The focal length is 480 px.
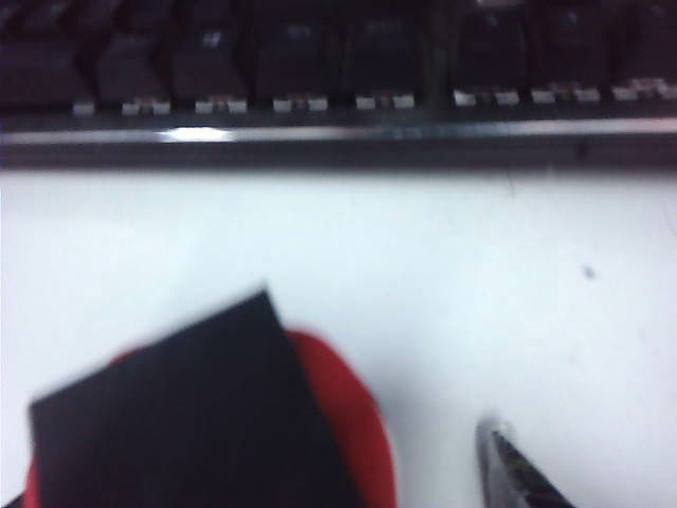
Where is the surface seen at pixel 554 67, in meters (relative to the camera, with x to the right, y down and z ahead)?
(0.052, -0.046, 0.119)

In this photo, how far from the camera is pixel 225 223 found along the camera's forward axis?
15.1 centimetres

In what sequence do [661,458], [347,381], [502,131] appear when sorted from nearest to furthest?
[347,381] → [661,458] → [502,131]

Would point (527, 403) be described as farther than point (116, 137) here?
No

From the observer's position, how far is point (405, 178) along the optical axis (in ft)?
0.506

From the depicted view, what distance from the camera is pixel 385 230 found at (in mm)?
144

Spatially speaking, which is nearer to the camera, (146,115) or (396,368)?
(396,368)

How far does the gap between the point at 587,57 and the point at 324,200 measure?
8.0 cm

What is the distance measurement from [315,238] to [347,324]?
30 mm

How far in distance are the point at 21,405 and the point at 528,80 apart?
6.11 inches

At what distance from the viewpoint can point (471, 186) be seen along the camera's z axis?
150 mm

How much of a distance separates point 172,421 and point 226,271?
0.265 ft

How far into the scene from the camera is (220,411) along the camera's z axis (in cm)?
6.3

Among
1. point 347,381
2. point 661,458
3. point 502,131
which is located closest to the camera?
point 347,381

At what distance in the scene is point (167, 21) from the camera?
0.142 metres

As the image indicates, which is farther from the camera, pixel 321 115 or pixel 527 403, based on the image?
pixel 321 115

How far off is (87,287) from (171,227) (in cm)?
3.0

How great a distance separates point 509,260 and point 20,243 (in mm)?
152

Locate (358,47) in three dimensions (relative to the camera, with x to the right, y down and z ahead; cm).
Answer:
(0.4, -5.4, 12.6)

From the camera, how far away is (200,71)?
133 millimetres

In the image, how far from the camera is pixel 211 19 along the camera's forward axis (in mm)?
140

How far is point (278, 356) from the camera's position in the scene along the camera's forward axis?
67 millimetres

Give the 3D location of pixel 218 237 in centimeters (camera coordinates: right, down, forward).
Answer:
(-3.9, -0.5, 14.9)
